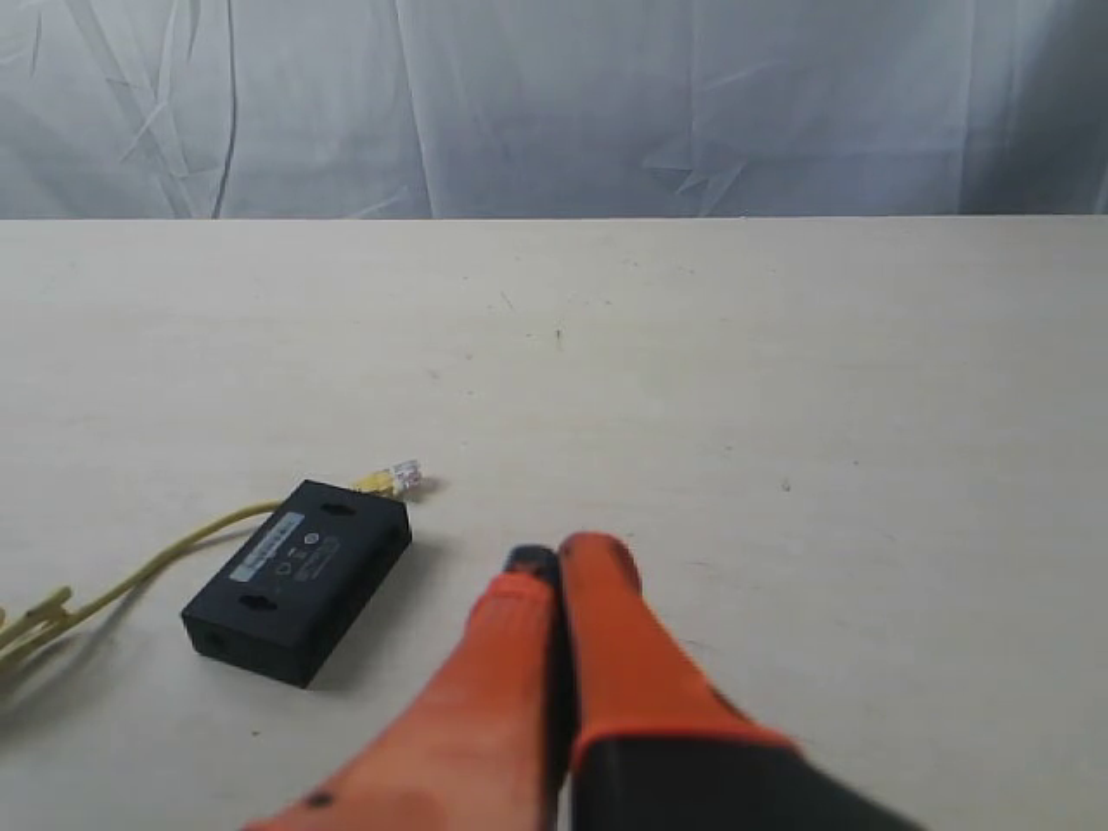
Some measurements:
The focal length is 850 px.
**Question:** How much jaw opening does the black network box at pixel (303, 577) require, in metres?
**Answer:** About 0.059 m.

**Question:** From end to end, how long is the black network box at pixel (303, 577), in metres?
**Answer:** About 0.088 m.

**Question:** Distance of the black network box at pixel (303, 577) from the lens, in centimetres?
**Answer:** About 34.6 cm.

